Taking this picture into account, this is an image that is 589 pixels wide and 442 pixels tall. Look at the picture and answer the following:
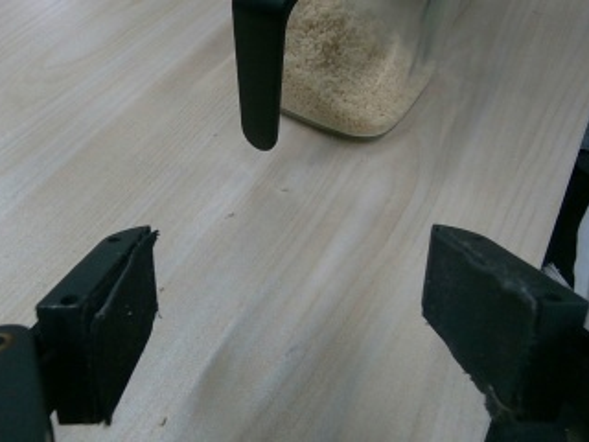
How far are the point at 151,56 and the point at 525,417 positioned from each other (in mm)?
229

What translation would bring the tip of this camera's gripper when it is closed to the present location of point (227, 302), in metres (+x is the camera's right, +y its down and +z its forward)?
(-0.023, 0.021, 0.026)

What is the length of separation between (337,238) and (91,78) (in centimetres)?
16.3

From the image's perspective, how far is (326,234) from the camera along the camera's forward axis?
6.10 inches

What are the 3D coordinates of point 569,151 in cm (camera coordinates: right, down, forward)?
(11.4, -2.9, 17.6)

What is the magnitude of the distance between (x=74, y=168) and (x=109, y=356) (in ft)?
0.438

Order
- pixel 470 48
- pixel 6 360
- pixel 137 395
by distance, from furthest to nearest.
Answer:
pixel 470 48 > pixel 137 395 > pixel 6 360

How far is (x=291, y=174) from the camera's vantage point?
0.171 meters

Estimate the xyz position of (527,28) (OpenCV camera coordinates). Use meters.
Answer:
(0.124, -0.103, 0.223)

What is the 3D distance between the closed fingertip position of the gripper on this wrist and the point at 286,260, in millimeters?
36

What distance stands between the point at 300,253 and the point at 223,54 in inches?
5.15

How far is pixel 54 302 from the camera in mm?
63

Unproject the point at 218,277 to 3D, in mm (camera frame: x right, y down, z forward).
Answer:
(-28, 21, 145)

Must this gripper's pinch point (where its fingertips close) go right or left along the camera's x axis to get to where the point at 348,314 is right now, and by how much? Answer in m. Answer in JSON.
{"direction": "right", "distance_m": 0.019}

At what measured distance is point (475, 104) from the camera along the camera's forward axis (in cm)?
19.3

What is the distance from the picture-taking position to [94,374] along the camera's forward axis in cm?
6.5

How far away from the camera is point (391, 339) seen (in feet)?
0.437

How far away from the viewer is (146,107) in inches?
7.71

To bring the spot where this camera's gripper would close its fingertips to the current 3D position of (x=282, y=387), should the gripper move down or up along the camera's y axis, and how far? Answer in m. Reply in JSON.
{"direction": "down", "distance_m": 0.044}

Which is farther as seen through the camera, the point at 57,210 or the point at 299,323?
the point at 57,210

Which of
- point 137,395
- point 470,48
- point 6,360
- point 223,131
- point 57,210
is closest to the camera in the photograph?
point 6,360

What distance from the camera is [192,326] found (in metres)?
0.135

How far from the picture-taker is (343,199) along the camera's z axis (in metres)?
0.164

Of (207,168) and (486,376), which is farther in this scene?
(207,168)

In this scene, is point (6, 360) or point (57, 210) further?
point (57, 210)

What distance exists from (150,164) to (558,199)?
0.551 feet

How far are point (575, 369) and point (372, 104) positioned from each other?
0.467 ft
